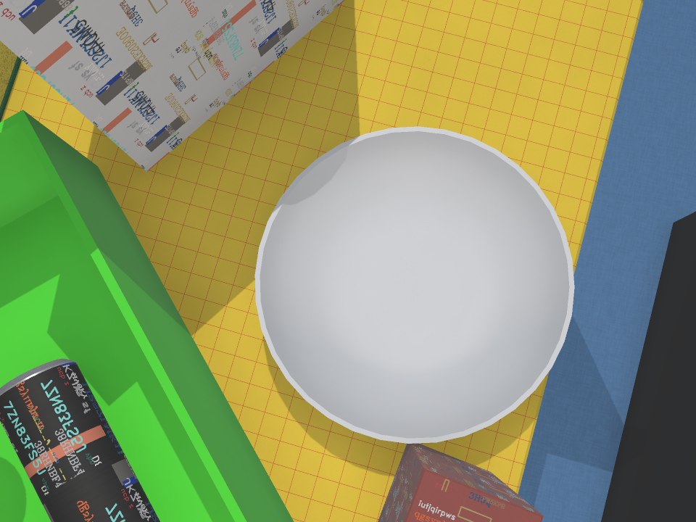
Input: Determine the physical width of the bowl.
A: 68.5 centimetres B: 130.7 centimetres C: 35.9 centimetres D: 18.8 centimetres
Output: D
